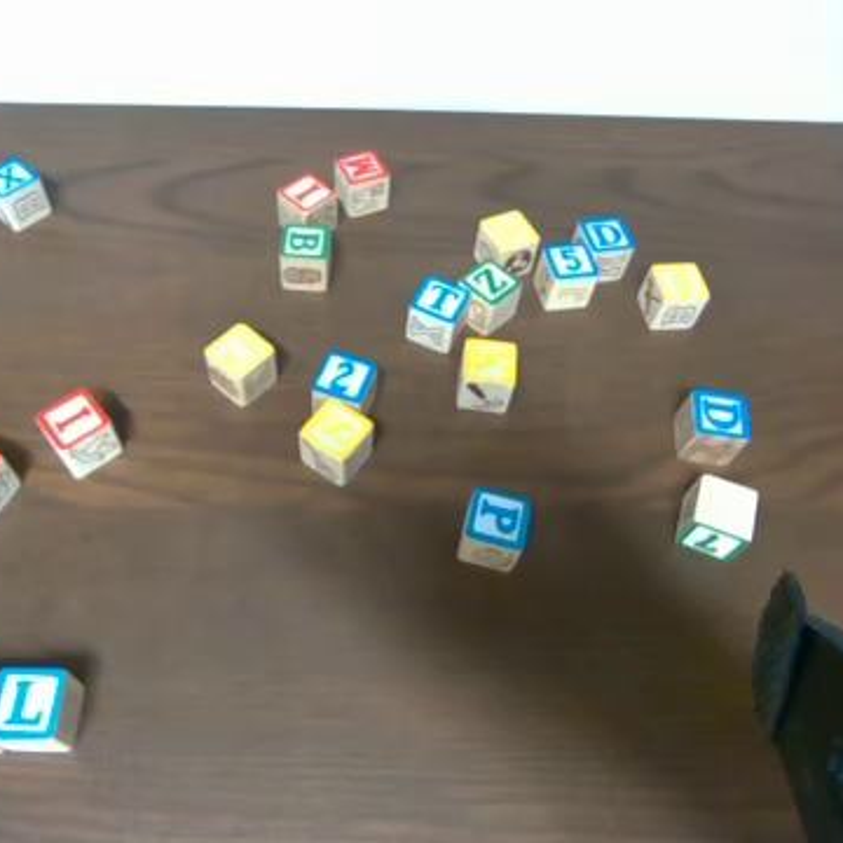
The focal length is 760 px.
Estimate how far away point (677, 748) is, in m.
0.36
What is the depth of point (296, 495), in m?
0.42
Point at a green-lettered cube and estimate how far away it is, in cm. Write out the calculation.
Pixel: (717, 513)
Opposite edges: (706, 552), (729, 481)
Size in pixels = √((729 - 706)² + (552 - 481)²) = 75 px
Actual size ≈ 4.0 cm
Depth = focal length · actual size / size in pixels = 760 · 4.0 / 75 = 40.5 cm
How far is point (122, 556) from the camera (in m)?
0.40
